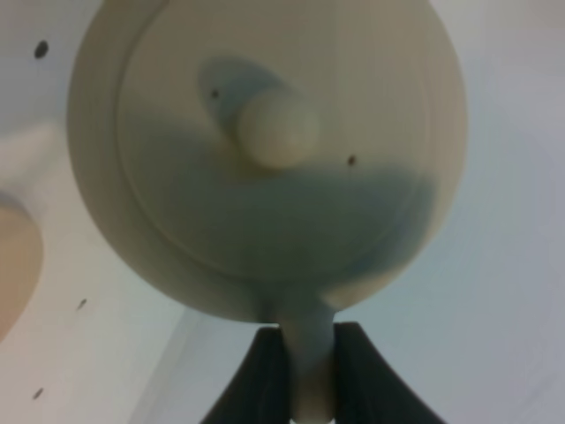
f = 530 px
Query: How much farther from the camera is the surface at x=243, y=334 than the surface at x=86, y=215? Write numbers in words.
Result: thirty centimetres
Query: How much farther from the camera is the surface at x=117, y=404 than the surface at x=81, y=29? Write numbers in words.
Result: thirty-four centimetres
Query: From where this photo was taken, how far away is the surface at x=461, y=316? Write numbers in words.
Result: fifty centimetres
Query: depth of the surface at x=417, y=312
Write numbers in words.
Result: fifty-one centimetres
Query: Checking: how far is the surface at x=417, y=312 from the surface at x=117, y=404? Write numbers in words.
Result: thirty-one centimetres
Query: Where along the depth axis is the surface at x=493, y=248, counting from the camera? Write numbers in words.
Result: forty-six centimetres
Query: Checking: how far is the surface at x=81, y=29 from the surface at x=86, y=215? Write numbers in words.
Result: eleven centimetres
